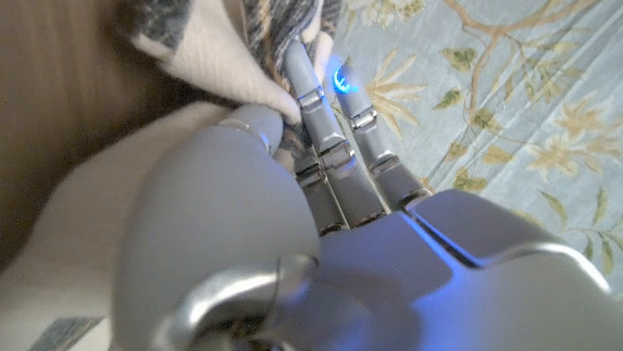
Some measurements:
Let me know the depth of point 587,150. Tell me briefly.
The camera is 32.6 centimetres from point 587,150.
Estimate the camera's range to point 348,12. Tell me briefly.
The camera is 34.6 centimetres from point 348,12.
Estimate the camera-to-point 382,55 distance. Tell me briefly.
35.4 centimetres from the camera.
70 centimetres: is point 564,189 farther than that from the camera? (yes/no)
No
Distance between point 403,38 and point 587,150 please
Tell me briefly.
roughly 27.9 centimetres
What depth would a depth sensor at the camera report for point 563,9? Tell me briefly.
28.4 centimetres, roughly.
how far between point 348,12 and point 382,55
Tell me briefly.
Somewhere around 7.4 centimetres.
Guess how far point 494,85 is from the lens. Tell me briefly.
I'd say 32.8 centimetres.
